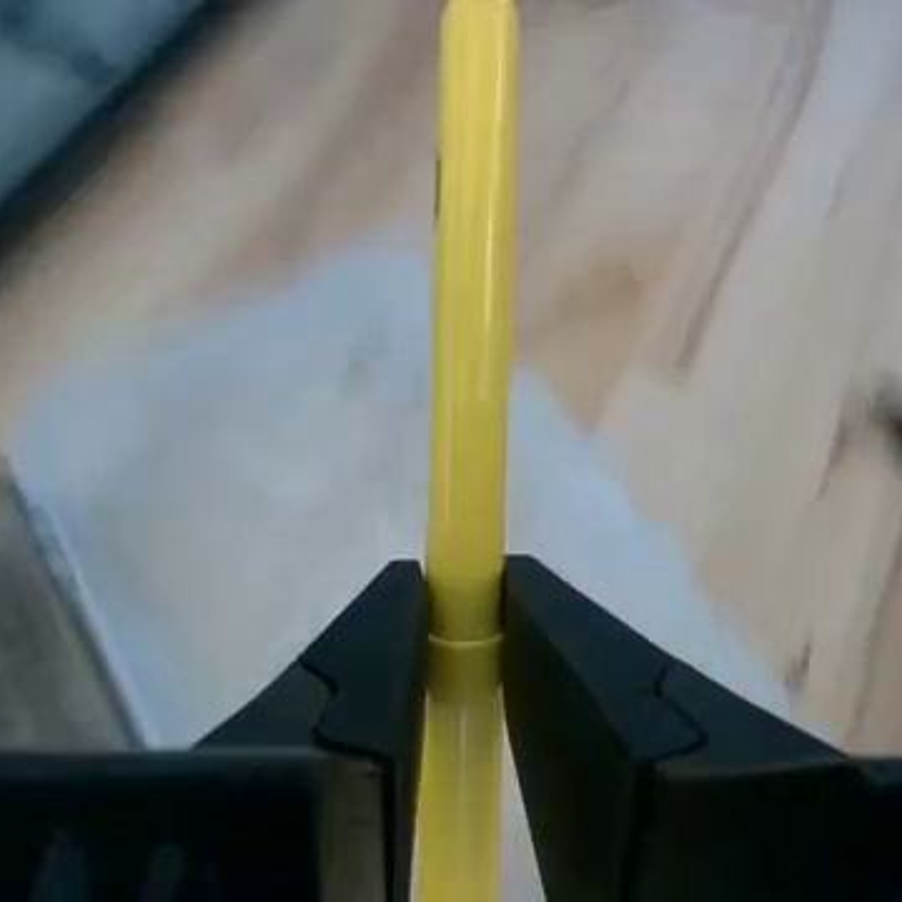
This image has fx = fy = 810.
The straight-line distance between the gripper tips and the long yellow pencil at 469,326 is 4 centimeters.
